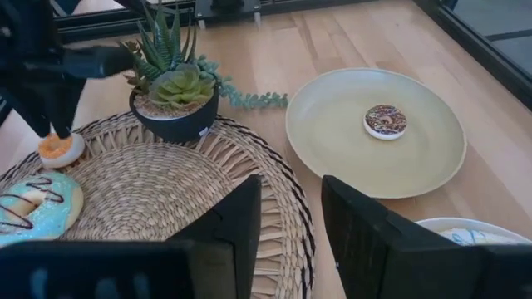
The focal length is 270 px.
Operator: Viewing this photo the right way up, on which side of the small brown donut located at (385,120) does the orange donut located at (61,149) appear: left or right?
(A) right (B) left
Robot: B
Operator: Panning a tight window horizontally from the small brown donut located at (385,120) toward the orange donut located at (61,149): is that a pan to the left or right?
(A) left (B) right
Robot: A
